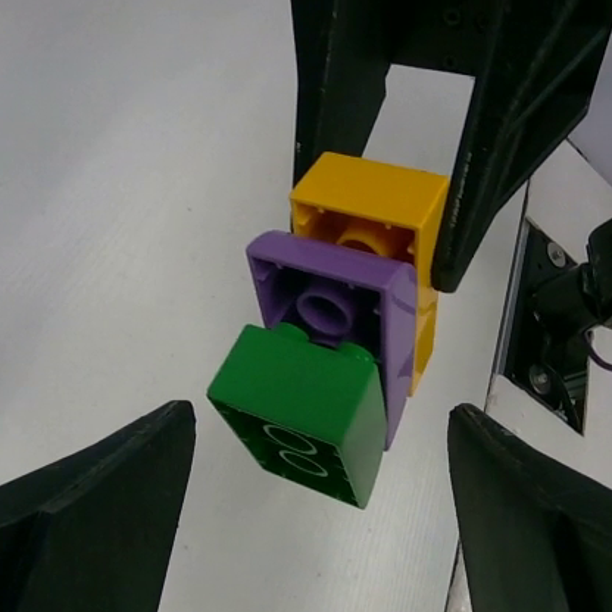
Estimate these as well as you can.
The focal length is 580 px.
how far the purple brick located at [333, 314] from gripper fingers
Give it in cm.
The gap is 3.6 cm.

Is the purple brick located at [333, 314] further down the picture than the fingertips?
No.

